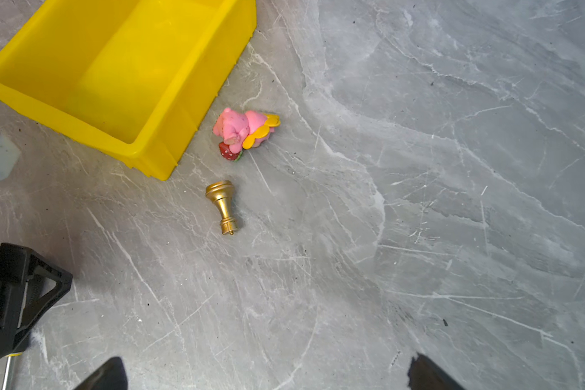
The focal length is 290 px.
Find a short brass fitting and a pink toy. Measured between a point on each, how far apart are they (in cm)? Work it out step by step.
Short brass fitting: pixel (221, 190), depth ~ 27.1 cm
Pink toy: pixel (247, 129), depth ~ 27.9 cm
Gap in the image plane ~ 6.0 cm
Depth gap = 27.9 - 27.1 = 0.8 cm
Distance = sqrt(gap in the image plane**2 + depth gap**2) = sqrt(6.0**2 + 0.8**2) = 6.1 cm
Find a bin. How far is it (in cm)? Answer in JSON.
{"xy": [116, 64], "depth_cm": 34.9}
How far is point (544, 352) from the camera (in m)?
0.24
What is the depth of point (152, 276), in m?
0.28
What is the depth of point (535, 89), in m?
0.32
